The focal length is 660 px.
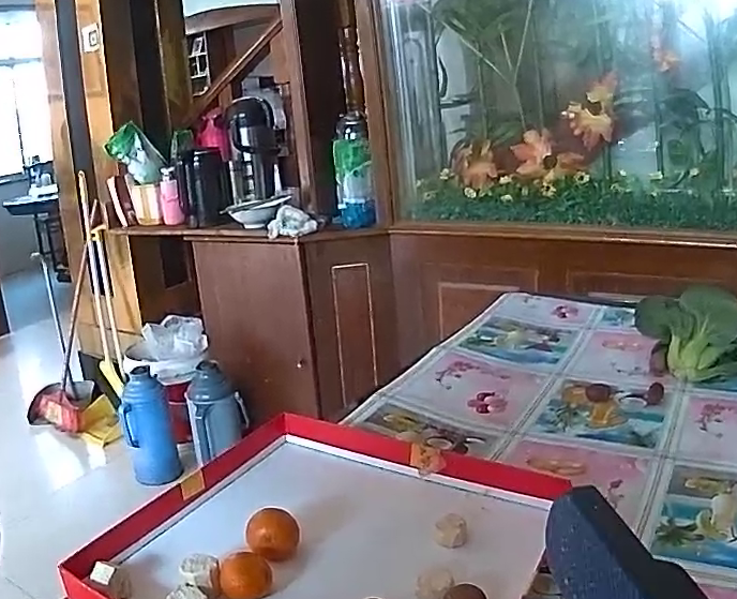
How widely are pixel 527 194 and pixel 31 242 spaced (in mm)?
4323

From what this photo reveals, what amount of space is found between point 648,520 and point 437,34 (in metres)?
1.501

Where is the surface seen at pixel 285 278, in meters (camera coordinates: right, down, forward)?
(-0.230, -0.059, 1.823)

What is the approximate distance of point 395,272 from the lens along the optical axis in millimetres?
1843

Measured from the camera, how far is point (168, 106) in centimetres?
233.6

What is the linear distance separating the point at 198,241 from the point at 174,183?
0.201 meters

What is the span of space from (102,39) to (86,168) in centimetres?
49.0

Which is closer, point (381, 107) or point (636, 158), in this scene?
point (636, 158)

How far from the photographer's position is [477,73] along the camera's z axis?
5.420 ft

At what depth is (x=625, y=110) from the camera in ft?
4.904

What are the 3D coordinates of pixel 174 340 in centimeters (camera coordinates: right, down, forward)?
(-66.2, 14.1, 219.0)

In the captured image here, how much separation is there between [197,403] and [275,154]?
83.5 cm

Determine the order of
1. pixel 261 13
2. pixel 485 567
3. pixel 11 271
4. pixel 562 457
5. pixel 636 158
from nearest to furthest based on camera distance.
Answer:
pixel 485 567, pixel 562 457, pixel 636 158, pixel 11 271, pixel 261 13

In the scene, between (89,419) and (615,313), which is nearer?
(615,313)

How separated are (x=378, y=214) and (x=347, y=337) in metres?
0.357

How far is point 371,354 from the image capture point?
190.2cm

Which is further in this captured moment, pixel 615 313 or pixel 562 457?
pixel 615 313

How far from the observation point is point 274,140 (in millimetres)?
2103

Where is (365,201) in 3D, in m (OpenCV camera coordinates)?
(-0.005, -0.268, 1.814)

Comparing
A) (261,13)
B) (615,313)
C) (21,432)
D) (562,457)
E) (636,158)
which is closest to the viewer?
(562,457)

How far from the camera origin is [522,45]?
156.7cm

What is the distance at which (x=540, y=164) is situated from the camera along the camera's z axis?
1615 millimetres

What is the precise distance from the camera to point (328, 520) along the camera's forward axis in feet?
1.536
